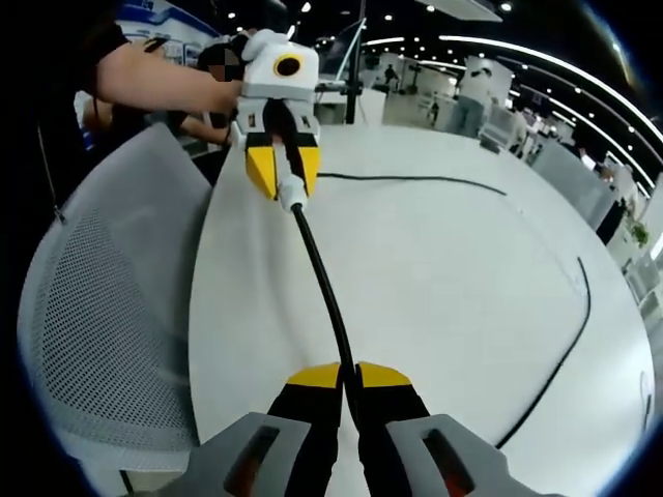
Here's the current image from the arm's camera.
nearer item, the spot at pixel (393, 380) vs the spot at pixel (482, 308): the spot at pixel (393, 380)
the spot at pixel (390, 213) distance to camera: 12 inches
Distance (the spot at pixel (359, 261), the spot at pixel (393, 380)): 6 inches
